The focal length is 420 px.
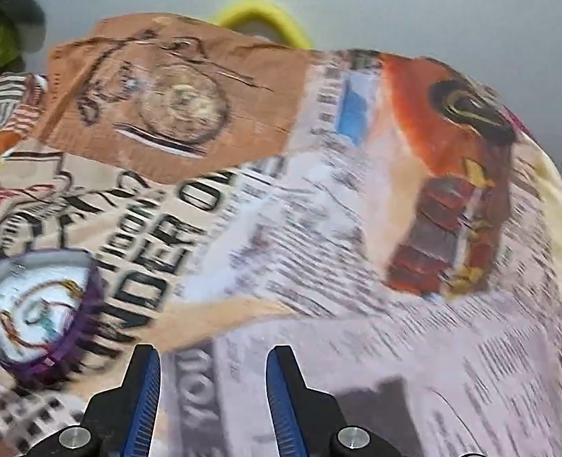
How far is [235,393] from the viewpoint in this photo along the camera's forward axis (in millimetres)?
208

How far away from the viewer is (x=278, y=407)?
10.1 centimetres

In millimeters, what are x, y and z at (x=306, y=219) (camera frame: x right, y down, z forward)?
(22, -8, 359)

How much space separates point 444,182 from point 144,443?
0.486 m

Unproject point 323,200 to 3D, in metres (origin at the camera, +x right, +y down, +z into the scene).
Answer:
(0.039, -0.026, 0.379)

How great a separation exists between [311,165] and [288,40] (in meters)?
1.015

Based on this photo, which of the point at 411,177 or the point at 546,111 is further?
the point at 546,111

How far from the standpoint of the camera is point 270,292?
261 mm

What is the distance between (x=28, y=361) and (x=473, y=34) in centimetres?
139.7

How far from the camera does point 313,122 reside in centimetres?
60.3

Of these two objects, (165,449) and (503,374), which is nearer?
(165,449)

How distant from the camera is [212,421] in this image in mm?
194

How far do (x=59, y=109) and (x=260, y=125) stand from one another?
0.284m

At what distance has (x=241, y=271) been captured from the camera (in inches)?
11.64

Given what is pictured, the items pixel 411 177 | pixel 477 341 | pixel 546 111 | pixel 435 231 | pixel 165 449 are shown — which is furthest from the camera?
pixel 546 111

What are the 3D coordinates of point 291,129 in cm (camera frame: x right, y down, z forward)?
(1.7, -14.2, 58.7)

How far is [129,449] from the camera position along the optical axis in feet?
0.233

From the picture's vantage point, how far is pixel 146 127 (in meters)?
0.519

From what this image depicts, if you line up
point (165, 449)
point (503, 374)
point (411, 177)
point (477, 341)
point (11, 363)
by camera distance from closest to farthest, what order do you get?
1. point (165, 449)
2. point (11, 363)
3. point (503, 374)
4. point (477, 341)
5. point (411, 177)

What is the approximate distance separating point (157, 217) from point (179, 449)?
0.674 ft

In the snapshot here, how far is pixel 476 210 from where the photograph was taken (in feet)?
1.508

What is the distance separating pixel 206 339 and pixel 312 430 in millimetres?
155

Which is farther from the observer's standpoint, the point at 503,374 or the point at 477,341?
the point at 477,341
